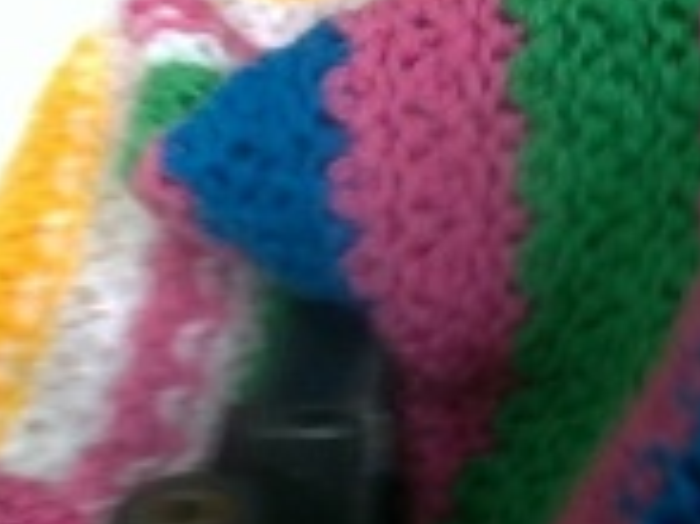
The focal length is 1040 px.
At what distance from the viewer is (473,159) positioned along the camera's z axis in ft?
0.267

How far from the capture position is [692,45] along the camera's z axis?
2.96 inches

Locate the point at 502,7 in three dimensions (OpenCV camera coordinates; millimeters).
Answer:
(12, -20, 82)

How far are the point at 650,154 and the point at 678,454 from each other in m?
0.025

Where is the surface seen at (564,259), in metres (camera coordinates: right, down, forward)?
(0.017, 0.000, 0.079)

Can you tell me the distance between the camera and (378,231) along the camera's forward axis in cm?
8.3

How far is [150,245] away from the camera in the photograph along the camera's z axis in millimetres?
92

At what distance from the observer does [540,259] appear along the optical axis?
0.080 m

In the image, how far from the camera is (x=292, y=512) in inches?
2.99

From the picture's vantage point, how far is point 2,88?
0.330ft

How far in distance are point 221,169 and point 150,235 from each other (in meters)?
0.011

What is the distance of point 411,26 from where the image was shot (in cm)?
8.3

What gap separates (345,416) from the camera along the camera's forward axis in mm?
78

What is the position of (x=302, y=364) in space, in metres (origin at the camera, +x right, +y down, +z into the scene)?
(-0.004, 0.008, 0.085)
